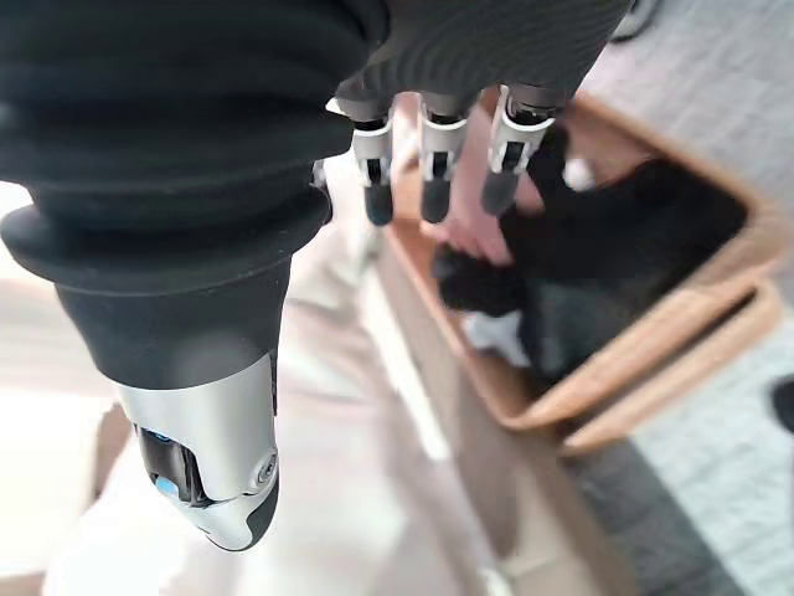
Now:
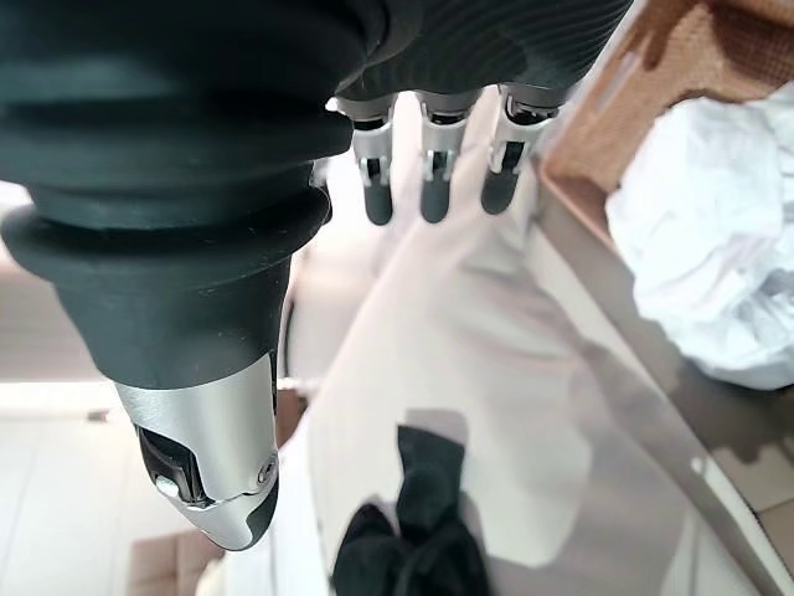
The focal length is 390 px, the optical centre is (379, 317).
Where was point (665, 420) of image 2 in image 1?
[453, 479]
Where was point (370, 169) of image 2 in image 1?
on the gripper
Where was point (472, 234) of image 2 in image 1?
[304, 271]
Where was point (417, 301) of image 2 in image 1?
hidden
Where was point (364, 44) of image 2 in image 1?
on the gripper
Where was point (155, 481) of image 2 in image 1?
on the gripper
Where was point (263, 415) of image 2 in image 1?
on the gripper
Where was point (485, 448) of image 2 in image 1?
hidden
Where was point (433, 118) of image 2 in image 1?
on the gripper
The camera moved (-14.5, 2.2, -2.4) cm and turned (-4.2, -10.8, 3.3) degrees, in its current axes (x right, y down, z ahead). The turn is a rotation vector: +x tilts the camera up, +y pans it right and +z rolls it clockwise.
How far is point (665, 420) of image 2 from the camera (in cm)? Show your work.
Same point in image 1: (453, 479)
Lens distortion: small
With the camera's turn undone = (453, 479) rotated by (4.2, 10.8, -3.3) degrees = (539, 448)
Parallax in x = 539 - 665 = -126 px
Pixels from centre = 539 - 379 = 160 px
Depth = (focal length × move right - pixels from centre × move ahead) / parallax = (390 × (-14.5) - 160 × (-2.4)) / (-126) = (-5655 - (-384)) / (-126) = -5271 / (-126) = 41.8 cm
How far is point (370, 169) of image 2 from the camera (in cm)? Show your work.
Same point in image 1: it moves with the camera, so can't triangulate
Estimated depth ≈ 15.7 cm
